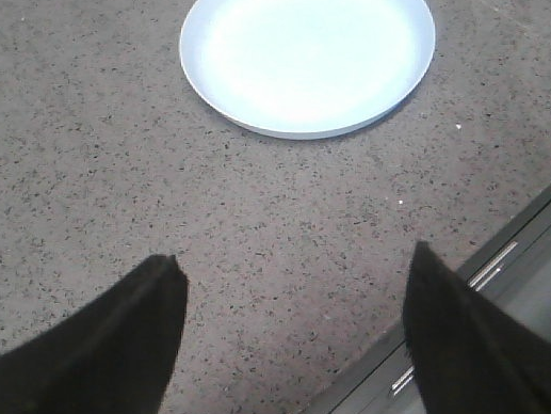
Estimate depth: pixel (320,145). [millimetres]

Close to 344 millimetres.

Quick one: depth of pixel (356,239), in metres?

It's 0.309 metres away.

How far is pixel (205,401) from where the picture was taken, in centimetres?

27.4 centimetres.

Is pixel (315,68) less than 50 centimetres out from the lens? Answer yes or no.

Yes

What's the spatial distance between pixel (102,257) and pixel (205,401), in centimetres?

They're about 10.6 centimetres apart.

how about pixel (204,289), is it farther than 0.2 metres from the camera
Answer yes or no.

Yes

